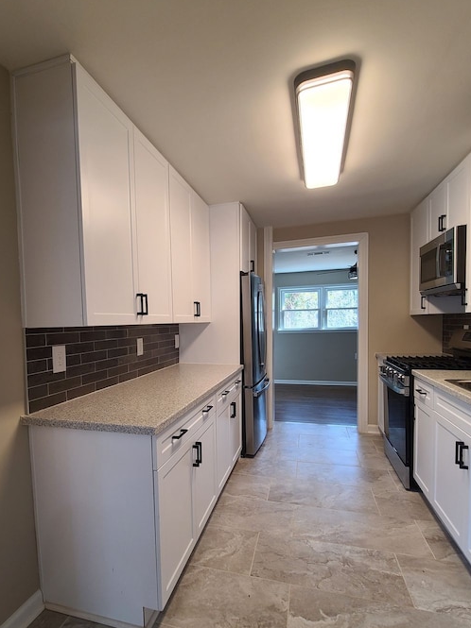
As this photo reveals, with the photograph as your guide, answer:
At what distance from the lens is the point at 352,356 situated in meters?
6.80

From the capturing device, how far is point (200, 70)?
61.2 inches

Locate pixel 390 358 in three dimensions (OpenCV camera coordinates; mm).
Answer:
(1477, 452, 3291)

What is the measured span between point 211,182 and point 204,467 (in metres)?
2.13

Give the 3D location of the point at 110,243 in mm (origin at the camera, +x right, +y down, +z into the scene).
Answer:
(-604, -330, 1568)

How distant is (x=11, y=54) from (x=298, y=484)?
3088mm

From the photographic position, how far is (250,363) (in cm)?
308

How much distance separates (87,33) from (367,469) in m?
3.40

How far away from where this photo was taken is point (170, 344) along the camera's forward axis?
307cm

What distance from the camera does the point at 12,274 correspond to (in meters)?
1.37

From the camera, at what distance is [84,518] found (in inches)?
52.0

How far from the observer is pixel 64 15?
4.05ft

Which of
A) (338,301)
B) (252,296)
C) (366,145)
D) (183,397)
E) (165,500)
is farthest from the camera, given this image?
(338,301)

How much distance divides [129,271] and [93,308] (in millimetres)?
390

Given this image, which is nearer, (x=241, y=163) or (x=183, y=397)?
(x=183, y=397)

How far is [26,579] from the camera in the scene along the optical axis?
1.30 m

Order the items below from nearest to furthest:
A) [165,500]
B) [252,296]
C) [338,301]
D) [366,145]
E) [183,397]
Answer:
[165,500] → [183,397] → [366,145] → [252,296] → [338,301]

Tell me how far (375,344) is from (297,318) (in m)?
3.46

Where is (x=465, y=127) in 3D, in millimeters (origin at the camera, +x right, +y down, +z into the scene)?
(1328, -1071, 2160)

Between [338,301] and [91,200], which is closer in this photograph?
[91,200]

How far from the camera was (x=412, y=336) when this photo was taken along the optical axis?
380cm

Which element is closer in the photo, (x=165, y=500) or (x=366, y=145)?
(x=165, y=500)

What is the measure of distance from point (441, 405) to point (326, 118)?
1774mm
